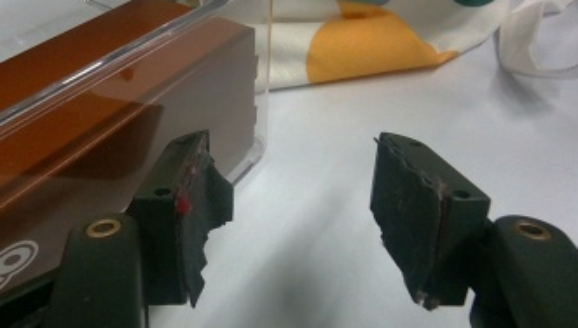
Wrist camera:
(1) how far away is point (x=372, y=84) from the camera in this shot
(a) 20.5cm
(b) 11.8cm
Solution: a
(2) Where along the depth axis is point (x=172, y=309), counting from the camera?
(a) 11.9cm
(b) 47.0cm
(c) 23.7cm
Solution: a
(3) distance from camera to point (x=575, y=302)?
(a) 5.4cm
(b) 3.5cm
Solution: a
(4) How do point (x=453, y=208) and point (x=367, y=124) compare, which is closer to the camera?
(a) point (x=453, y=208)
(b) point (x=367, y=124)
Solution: a
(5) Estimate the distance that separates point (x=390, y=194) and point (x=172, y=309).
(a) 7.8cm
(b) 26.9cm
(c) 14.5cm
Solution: a
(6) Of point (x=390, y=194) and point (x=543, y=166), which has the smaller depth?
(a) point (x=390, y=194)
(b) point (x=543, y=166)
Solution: a
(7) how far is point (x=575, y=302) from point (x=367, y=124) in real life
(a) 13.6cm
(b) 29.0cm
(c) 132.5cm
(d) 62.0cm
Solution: a
